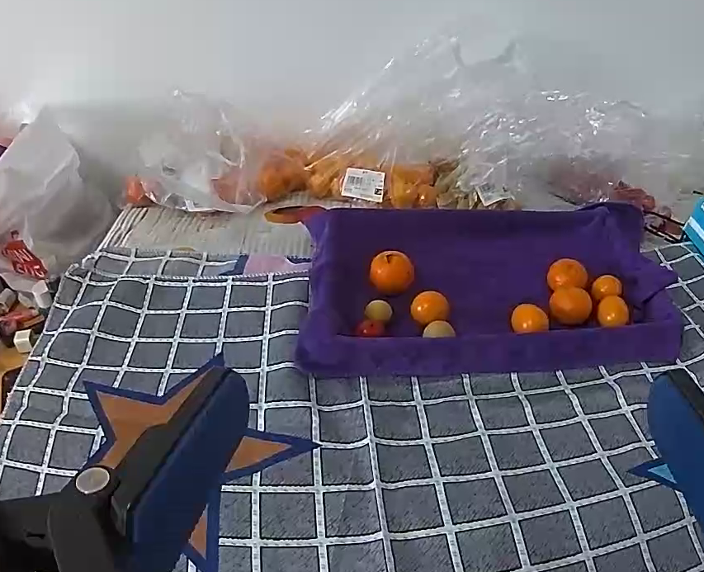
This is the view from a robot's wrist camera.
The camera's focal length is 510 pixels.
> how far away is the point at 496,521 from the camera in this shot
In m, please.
0.299 m
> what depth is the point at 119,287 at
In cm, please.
48.1 cm
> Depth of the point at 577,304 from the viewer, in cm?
43.7 cm
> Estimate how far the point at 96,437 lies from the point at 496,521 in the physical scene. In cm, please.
29.2 cm
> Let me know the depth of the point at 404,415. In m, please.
0.380 m
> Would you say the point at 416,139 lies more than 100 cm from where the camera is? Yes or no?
No
